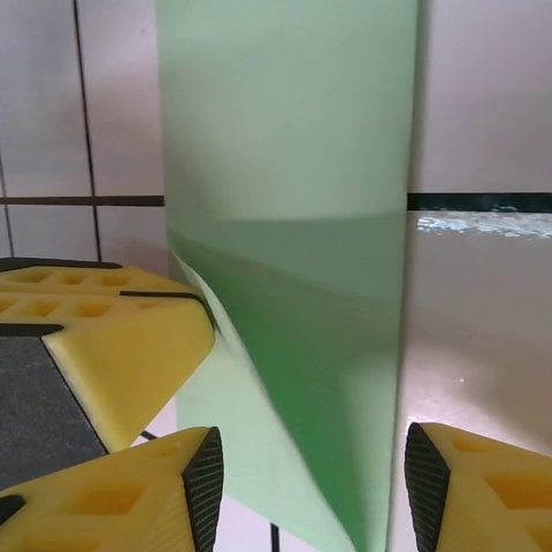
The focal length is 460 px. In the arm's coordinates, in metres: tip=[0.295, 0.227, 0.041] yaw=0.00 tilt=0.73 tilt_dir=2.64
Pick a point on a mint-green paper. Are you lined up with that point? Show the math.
Mint-green paper: at (288, 94)
Spot straight below the gripper: (389, 399)
Error right in the image ~ -0.029 m
Error up in the image ~ 0.080 m
Image right, in the arm's axes = (cos(yaw), sin(yaw)) = (cos(0.00), sin(0.00)) = (1.000, 0.000)
Image up, in the arm's axes = (-sin(yaw), cos(yaw)) = (0.000, 1.000)
Move = error right * image right + error up * image up = -0.029 * (1.000, 0.000) + 0.080 * (0.000, 1.000) = (-0.029, 0.080) m
New position = tip + move = (0.295, 0.227) + (-0.029, 0.080) = (0.266, 0.307) m
Length of the move = sqrt((-0.029)**2 + 0.080**2) = 0.085 m
Lined up (within 0.02 m)? 0.085 >= 0.02, so no
